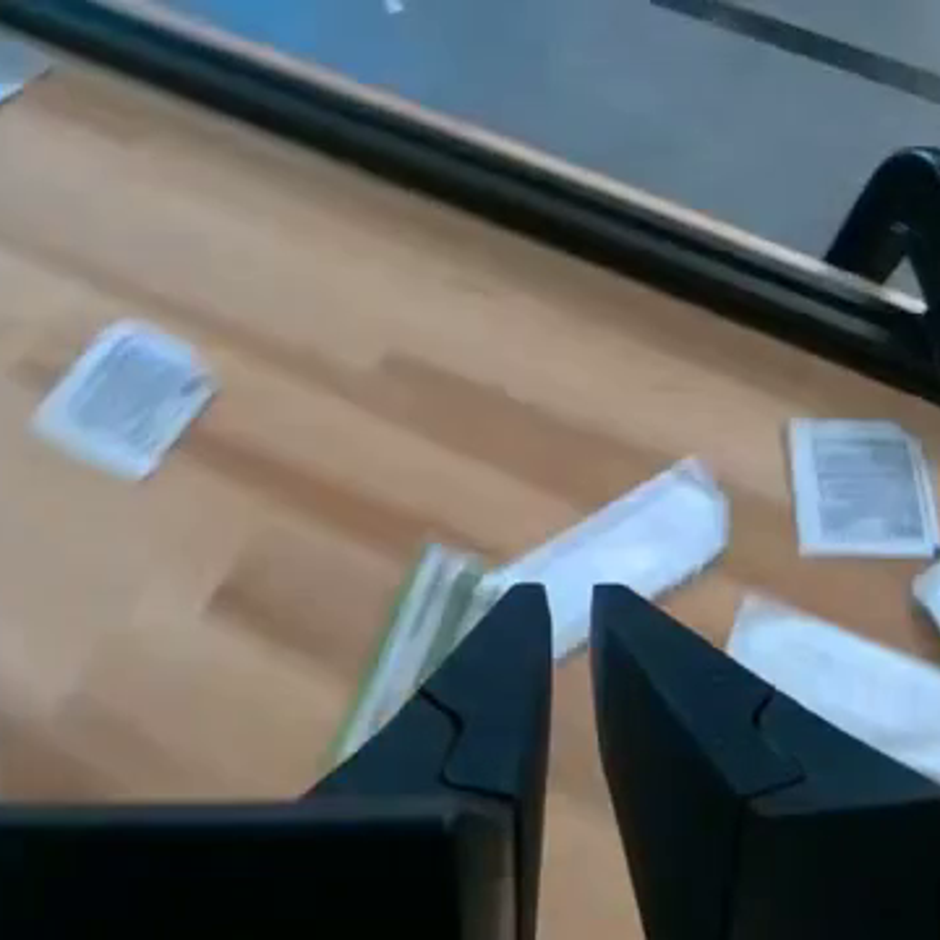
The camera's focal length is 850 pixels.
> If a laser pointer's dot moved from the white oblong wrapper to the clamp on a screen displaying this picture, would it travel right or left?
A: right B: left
A
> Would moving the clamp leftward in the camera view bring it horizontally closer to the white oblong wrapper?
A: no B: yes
B
